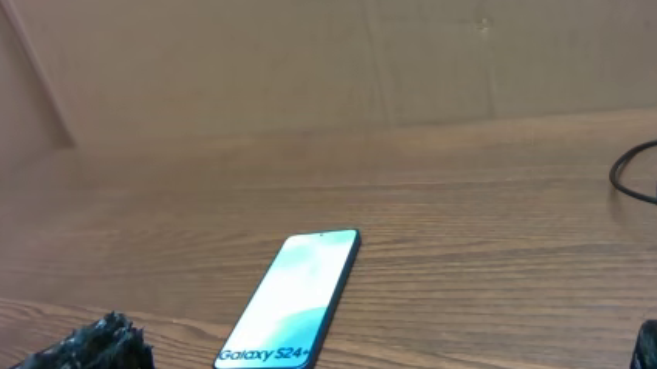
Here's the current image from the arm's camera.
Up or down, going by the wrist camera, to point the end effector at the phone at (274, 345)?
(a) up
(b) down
(b) down
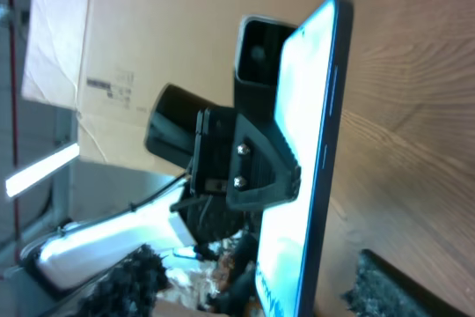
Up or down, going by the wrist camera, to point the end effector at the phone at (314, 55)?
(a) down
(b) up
(b) up
